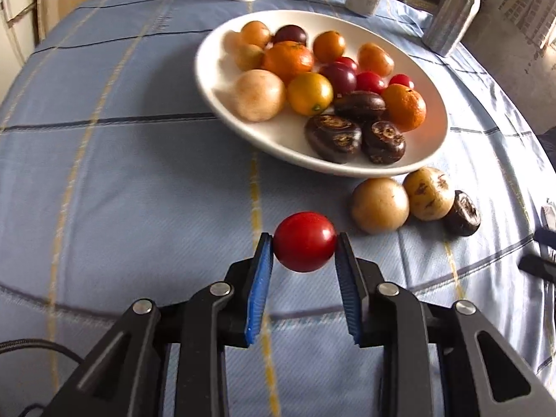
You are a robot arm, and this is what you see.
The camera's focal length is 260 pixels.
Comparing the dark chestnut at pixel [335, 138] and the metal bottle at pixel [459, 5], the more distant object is the metal bottle.
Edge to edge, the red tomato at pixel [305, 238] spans 2.9 cm.
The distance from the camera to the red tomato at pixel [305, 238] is 11.1 cm.
